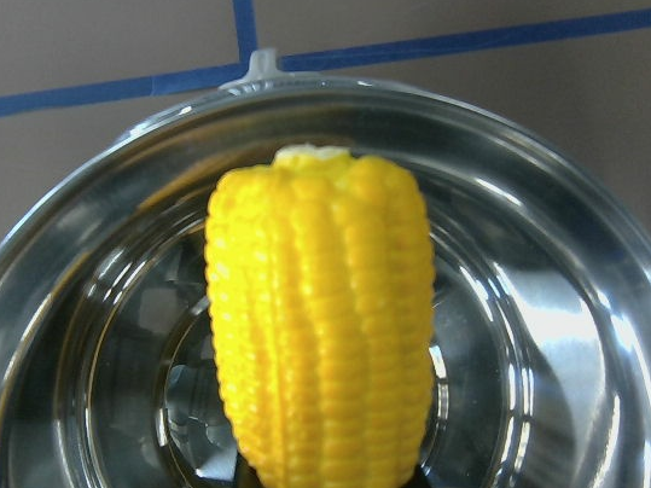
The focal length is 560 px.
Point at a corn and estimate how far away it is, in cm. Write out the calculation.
Location: (319, 251)
Edge pixels: (215, 349), (426, 349)
Size in the image = 426 − 215 = 211 px
Real size ≈ 4.8 cm
Distance from the camera = focal length × real size ÷ size in the image = 560 × 4.8 ÷ 211 = 12.7 cm
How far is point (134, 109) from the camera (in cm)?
27.8
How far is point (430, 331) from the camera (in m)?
0.127
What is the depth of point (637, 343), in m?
0.181
